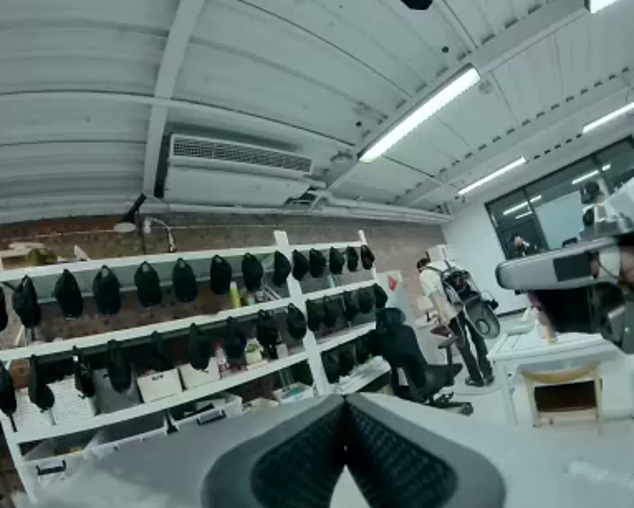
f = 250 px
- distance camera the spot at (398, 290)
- 2.63 metres
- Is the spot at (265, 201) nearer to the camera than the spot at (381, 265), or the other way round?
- The spot at (265, 201)
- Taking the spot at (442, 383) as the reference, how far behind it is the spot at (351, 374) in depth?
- 0.35 metres
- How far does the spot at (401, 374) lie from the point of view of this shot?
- 1.81 metres
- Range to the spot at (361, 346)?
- 2.02 metres
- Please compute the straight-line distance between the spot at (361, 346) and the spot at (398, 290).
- 0.89 metres
